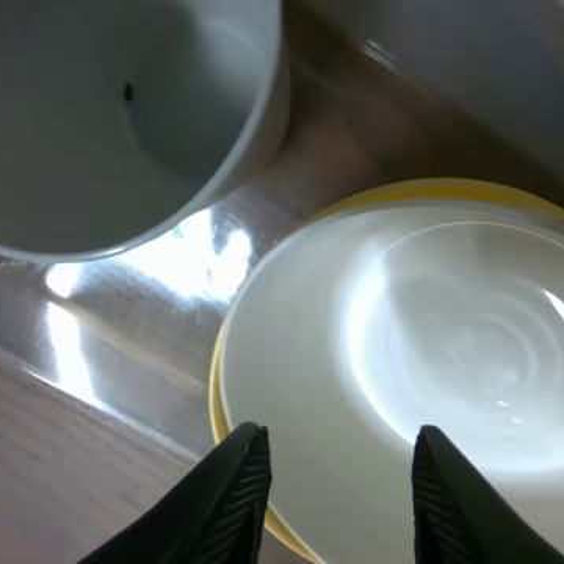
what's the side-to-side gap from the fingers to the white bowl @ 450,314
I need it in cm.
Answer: Right by 3.8 centimetres
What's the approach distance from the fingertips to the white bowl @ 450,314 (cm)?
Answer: 8.0 centimetres
